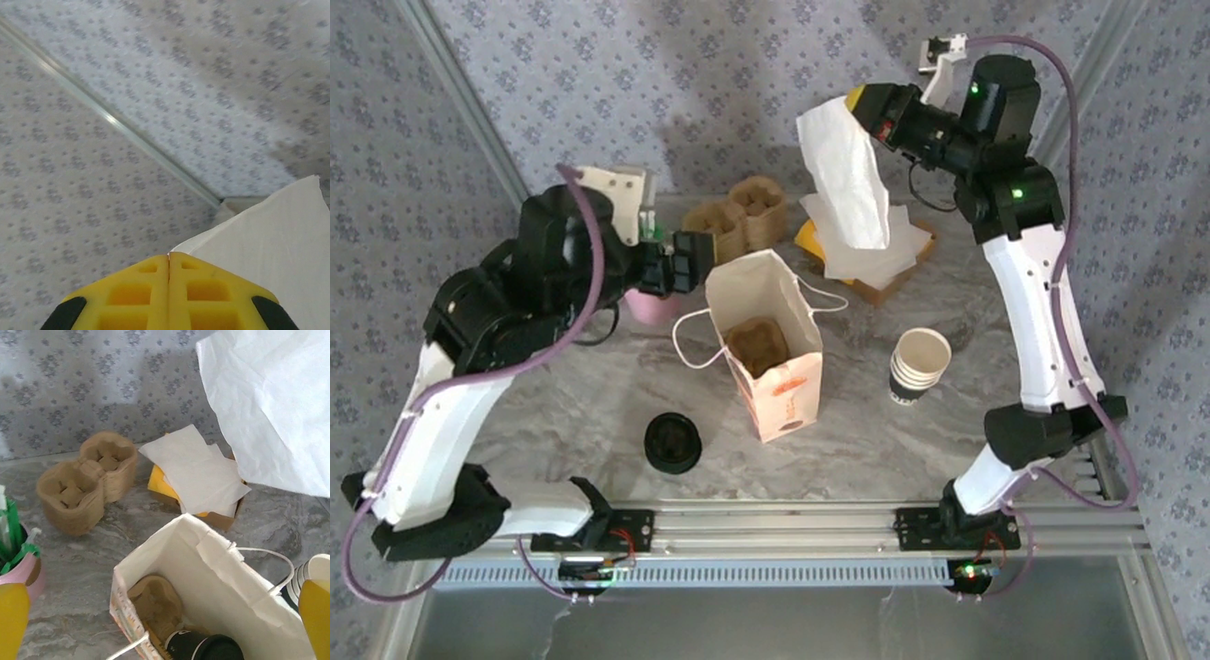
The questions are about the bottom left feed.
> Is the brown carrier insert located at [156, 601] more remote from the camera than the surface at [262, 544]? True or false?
False
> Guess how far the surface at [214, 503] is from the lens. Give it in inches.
25.7
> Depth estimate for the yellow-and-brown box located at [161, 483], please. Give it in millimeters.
614
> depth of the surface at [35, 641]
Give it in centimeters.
45.0
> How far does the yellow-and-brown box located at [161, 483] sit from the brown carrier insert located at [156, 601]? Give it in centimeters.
25.4
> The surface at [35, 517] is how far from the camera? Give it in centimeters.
58.0
